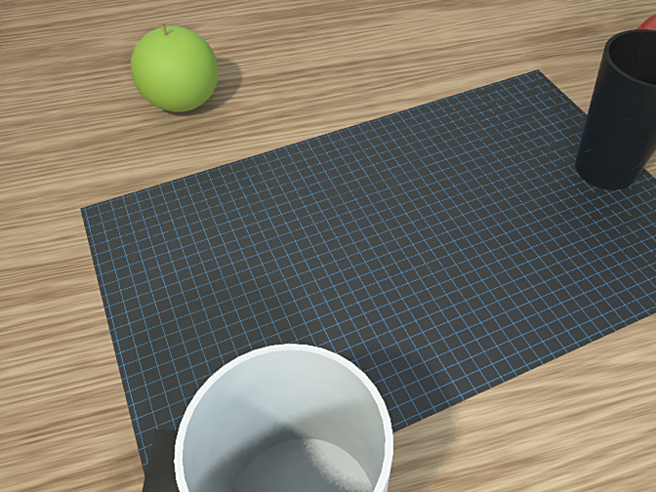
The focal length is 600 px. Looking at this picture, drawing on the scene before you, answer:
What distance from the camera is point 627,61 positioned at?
0.436m

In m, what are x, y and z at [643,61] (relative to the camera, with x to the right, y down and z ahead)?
(0.232, -0.136, 0.434)

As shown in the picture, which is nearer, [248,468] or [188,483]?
[188,483]

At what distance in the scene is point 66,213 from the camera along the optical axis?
46.9cm

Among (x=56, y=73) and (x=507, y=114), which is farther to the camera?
(x=56, y=73)

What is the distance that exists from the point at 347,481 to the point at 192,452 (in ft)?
0.364

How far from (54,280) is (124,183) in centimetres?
9.8

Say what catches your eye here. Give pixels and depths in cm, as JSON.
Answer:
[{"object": "cup", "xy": [635, 104], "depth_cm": 39.6}]

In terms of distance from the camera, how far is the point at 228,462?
0.312 m

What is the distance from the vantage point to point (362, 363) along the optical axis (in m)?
0.381

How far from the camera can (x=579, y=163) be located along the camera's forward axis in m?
0.473

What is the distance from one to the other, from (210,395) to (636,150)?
348 millimetres

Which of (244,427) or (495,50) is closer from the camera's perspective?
(244,427)

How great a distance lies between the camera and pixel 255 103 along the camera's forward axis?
0.544 m

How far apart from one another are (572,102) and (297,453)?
0.393m

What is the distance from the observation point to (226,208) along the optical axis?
46.7 cm

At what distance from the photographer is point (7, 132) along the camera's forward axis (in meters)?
0.529

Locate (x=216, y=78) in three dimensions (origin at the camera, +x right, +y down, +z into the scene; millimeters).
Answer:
(-96, -144, 521)
